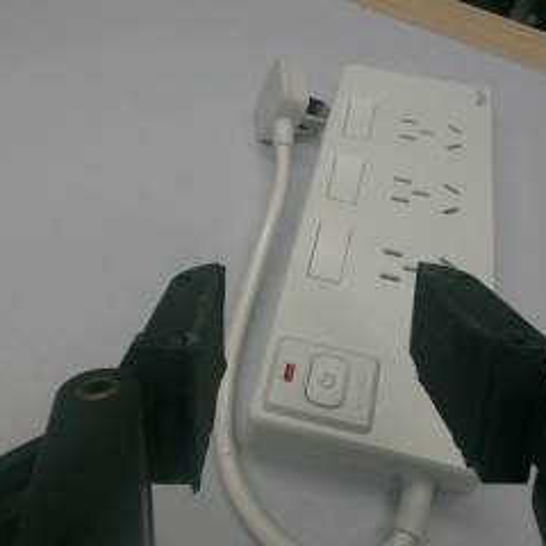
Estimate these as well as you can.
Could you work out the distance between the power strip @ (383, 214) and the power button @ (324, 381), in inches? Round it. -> Close to 3 in.
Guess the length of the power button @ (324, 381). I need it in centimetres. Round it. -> It's 2 cm long.
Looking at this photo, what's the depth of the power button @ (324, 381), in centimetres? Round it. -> 17 cm from the camera.
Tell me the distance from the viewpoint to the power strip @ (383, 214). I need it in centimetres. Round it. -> Depth: 22 cm.
